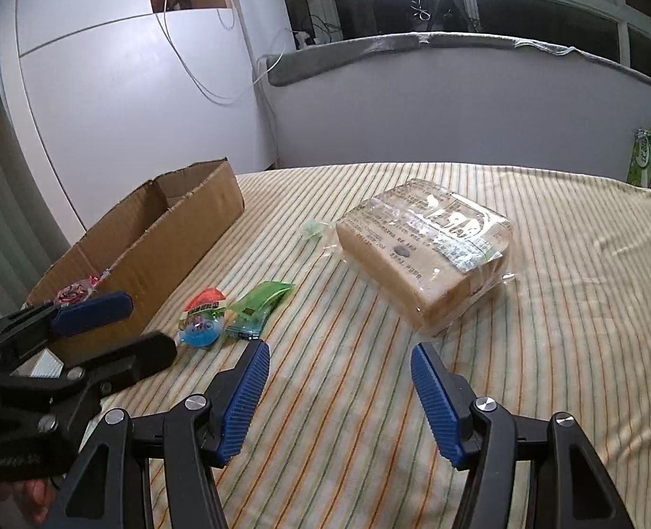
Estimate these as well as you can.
The distance between the lens and the open cardboard box @ 185,219 is 23 cm.
Between the table @ 572,304 and the small pale green sweet @ 313,228, the more distant from the lens is the small pale green sweet.
In this image, the depth of pixel 89,324 is roughly 13 cm.
A string stretched from the green packet @ 259,306 to the small pale green sweet @ 313,228 would measure 10 cm.
Of the green packet @ 259,306 and pixel 333,116, the lower depth value goes to the green packet @ 259,306.
From the viewpoint of this photo, pixel 463,293 is 14 cm away.
Pixel 192,417 is at a depth of 7 cm.
The photo places pixel 462,120 at a depth of 61 cm.
